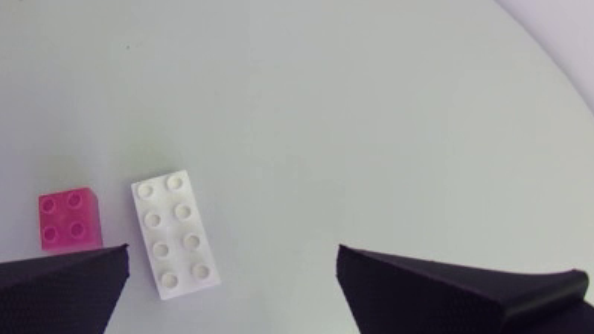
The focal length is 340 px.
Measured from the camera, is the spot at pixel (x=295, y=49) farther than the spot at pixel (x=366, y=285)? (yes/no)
yes
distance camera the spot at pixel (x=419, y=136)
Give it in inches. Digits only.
10.0
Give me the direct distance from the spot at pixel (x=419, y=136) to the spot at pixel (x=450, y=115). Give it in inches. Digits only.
1.9
